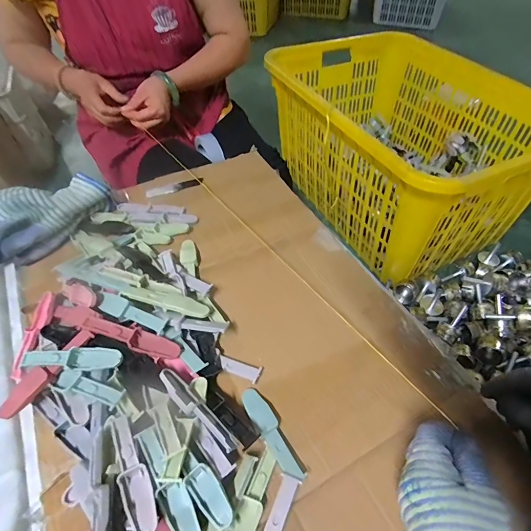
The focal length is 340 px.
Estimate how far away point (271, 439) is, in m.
0.34
